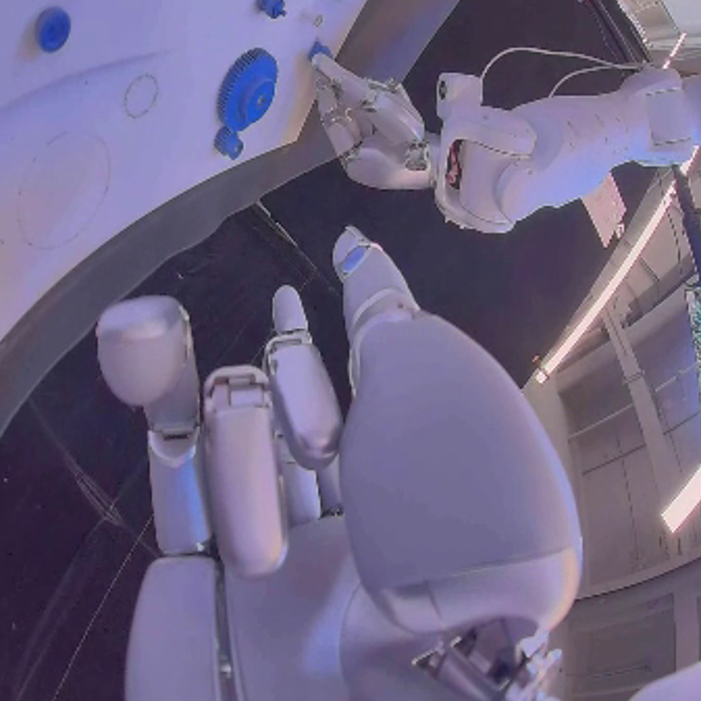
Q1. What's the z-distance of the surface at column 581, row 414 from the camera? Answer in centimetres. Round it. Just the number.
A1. 210

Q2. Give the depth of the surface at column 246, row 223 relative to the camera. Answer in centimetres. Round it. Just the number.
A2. 92

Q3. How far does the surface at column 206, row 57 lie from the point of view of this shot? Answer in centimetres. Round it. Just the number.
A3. 14

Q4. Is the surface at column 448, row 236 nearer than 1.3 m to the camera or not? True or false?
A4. true

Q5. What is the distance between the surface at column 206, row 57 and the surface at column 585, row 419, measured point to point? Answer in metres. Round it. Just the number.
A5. 3.05

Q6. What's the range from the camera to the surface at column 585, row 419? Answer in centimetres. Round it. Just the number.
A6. 203

